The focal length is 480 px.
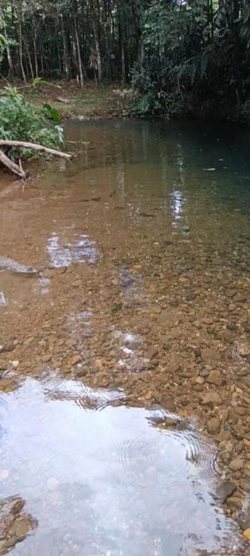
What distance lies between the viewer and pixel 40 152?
334 inches

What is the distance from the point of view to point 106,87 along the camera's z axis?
20.3m

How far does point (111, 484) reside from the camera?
2321 mm

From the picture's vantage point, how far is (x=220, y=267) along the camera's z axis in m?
4.51

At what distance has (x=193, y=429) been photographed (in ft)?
8.66

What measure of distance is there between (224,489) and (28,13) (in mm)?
20981

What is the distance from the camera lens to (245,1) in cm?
1097

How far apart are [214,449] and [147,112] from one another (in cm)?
1639

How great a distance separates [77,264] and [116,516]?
2.76m

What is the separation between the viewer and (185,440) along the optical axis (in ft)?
8.40

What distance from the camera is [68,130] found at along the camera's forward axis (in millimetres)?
13865

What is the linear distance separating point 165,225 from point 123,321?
2.28m

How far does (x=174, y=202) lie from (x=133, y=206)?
60 centimetres

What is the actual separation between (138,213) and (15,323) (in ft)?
9.51

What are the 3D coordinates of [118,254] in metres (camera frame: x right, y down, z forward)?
(-0.07, -0.25, 4.86)

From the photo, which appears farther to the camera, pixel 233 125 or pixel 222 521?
pixel 233 125

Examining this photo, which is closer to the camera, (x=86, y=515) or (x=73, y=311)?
(x=86, y=515)

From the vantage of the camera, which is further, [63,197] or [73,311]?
[63,197]

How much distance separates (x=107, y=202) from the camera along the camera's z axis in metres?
6.66

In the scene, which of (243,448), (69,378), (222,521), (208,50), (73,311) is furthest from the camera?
(208,50)

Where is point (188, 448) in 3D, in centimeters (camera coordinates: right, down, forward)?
(32, 84, 251)

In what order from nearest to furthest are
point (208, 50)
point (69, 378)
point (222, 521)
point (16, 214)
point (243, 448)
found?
point (222, 521) < point (243, 448) < point (69, 378) < point (16, 214) < point (208, 50)

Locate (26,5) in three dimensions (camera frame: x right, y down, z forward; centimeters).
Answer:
(-404, -1106, 1848)
